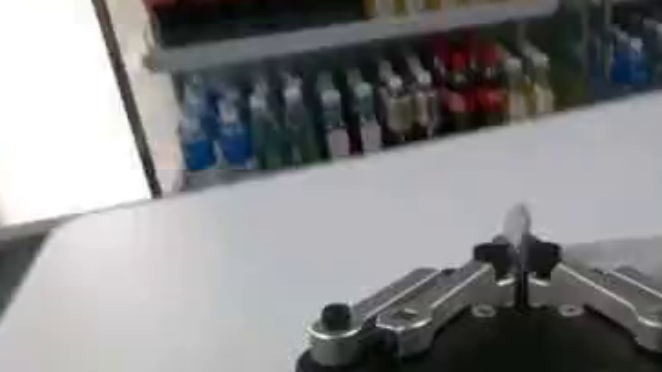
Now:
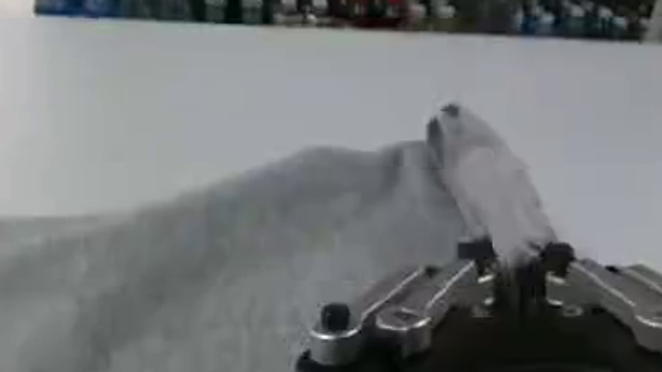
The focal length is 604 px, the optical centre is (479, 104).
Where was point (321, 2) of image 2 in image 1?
[425, 78]
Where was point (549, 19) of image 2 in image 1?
[638, 44]
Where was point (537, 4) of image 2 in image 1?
[620, 30]
